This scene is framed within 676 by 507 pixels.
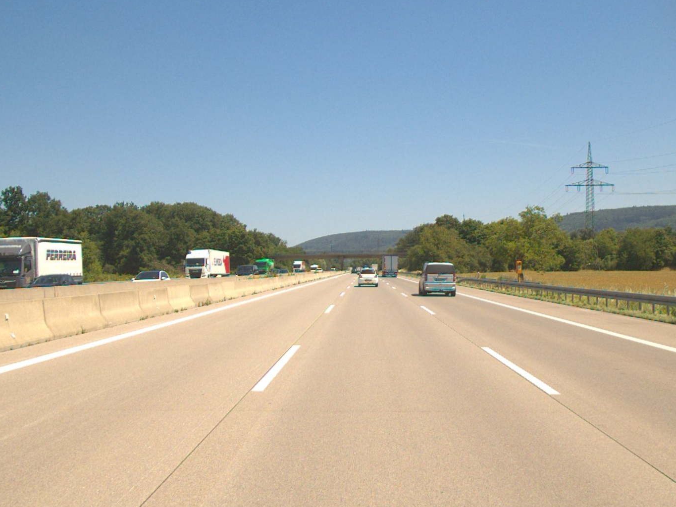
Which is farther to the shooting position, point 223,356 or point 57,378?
point 223,356

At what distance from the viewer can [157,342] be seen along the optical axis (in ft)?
53.9

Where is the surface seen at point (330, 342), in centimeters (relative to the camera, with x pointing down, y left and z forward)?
(175, 15, 1648)

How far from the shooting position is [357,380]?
10.8m

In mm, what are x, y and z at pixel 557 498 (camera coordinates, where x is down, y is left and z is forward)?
(1568, -1473, 5266)

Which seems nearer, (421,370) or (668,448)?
(668,448)

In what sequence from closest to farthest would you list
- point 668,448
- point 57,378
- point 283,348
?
1. point 668,448
2. point 57,378
3. point 283,348

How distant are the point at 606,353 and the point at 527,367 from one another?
2.83 metres

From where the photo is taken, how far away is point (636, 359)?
13.5m

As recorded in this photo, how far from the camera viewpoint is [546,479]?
5730 mm

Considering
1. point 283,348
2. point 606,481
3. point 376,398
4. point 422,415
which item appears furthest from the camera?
point 283,348

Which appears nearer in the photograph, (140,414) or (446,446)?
(446,446)

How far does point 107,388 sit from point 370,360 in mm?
4643

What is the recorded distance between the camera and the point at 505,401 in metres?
9.10

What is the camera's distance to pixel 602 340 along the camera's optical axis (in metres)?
17.1

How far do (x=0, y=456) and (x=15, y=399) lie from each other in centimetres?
320

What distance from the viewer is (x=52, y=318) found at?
1738 cm

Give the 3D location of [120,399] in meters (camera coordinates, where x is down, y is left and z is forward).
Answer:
(1.60, 2.50, 9.32)

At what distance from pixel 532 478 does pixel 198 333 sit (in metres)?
13.8

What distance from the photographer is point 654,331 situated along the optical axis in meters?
19.4

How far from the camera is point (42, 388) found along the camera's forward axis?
1031 cm

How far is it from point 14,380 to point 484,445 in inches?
274

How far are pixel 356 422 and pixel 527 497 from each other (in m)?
2.79
